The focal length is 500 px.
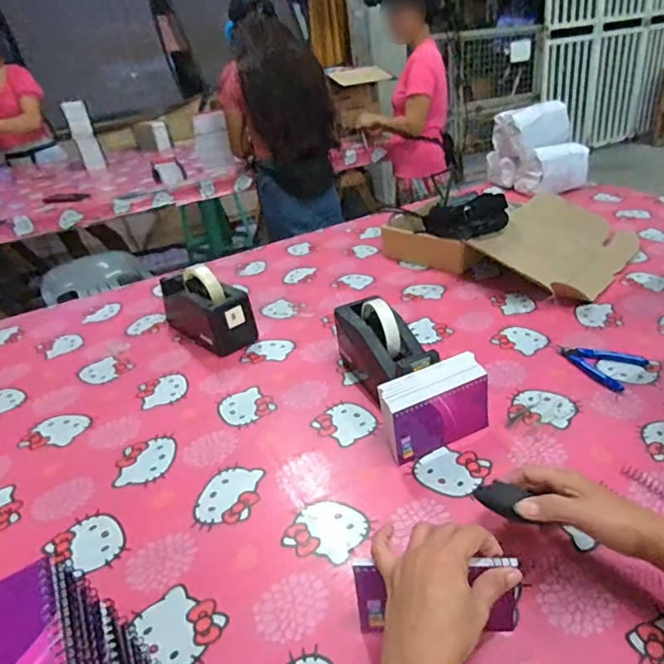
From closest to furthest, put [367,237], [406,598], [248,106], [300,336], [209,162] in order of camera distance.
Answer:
[406,598] < [300,336] < [367,237] < [248,106] < [209,162]

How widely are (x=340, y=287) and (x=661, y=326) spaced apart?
22.91 inches

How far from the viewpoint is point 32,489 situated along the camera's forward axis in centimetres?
64.3

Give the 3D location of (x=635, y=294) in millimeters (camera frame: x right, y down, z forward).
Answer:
(544, -67, 842)

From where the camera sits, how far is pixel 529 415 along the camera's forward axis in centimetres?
61.7

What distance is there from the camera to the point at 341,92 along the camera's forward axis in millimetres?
2227

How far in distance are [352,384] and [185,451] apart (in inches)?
9.51

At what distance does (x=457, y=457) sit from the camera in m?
0.58

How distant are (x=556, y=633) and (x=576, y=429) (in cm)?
26.2

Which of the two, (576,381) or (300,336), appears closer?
(576,381)

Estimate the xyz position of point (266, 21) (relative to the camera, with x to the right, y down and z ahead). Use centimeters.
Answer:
(-21.5, -106.6, 178.7)

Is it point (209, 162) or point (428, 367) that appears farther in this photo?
point (209, 162)

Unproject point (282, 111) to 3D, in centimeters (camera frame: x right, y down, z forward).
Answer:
(-16.4, -76.2, 178.1)

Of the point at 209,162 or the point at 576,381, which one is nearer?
the point at 576,381

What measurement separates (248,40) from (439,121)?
0.79 metres

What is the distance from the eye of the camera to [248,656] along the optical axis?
1.394 feet

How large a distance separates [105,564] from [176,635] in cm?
12.6

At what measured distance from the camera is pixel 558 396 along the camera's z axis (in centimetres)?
63.8

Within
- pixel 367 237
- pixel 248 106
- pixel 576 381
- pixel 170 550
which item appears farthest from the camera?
pixel 248 106

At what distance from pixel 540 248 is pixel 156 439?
2.555 ft

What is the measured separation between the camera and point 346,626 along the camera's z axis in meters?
0.43

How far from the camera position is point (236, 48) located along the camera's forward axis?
6.152 feet

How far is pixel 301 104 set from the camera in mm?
1812
